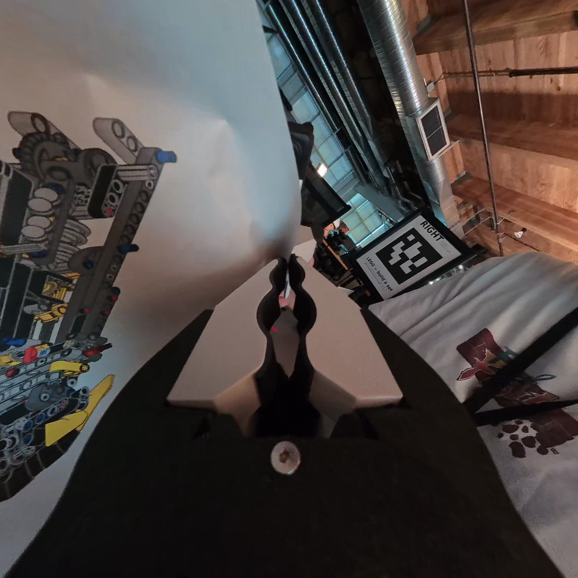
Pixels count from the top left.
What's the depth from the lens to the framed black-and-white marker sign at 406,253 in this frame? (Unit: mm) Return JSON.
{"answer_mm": 821}
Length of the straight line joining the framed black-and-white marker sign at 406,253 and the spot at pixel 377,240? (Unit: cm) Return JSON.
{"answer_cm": 11.9}
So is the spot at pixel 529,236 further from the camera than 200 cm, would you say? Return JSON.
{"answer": true}
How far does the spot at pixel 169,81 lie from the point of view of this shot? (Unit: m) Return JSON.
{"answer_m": 0.081}
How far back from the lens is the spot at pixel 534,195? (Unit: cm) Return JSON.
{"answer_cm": 365.1}
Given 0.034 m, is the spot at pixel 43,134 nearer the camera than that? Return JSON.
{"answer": false}
